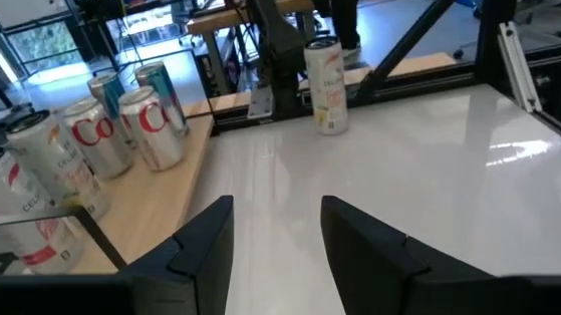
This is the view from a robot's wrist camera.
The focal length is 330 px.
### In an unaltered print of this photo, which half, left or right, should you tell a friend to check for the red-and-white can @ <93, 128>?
Left.

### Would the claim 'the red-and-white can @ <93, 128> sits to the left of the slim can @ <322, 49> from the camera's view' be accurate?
Yes.

